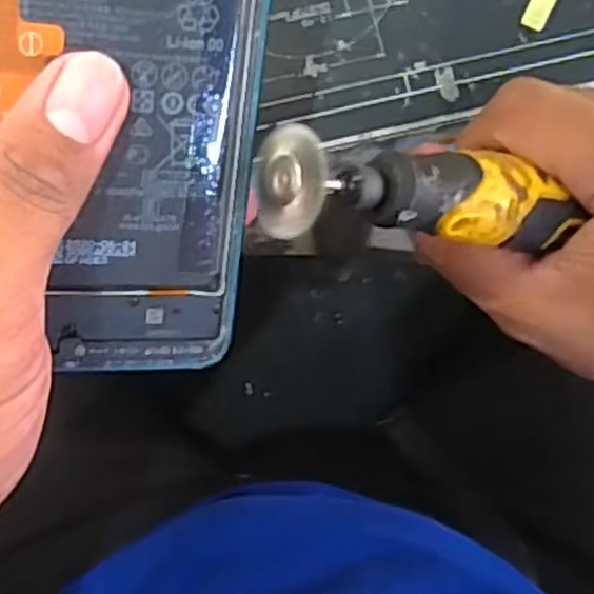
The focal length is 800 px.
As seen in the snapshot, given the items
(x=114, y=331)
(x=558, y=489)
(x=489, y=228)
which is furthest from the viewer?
(x=558, y=489)

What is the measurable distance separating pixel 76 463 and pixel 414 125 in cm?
27.4

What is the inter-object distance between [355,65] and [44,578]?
312 millimetres

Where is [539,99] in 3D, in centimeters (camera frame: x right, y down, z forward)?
(6.7, -5.6, 23.3)

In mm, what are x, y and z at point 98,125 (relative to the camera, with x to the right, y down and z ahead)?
(-44, -38, 171)

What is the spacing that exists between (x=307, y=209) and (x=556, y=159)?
8.7 centimetres

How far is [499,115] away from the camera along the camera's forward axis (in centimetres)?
23.7

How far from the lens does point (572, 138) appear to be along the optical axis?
22.9 cm

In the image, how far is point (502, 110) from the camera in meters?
0.237

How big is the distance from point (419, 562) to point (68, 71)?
24.9cm

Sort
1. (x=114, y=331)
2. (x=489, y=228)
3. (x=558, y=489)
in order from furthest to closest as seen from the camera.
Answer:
(x=558, y=489) > (x=489, y=228) > (x=114, y=331)

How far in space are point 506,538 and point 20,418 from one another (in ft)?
1.150

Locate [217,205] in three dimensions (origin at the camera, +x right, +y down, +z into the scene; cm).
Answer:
(-2.1, -2.3, 20.0)

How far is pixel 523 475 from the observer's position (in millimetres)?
476

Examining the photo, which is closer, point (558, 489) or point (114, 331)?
point (114, 331)

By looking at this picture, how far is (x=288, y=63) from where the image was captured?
29.3 cm

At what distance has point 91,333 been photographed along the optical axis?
0.201m

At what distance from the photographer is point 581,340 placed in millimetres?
247

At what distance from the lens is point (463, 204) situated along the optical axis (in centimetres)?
21.6

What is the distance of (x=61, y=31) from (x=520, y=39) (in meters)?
0.195

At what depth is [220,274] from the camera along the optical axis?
0.208m
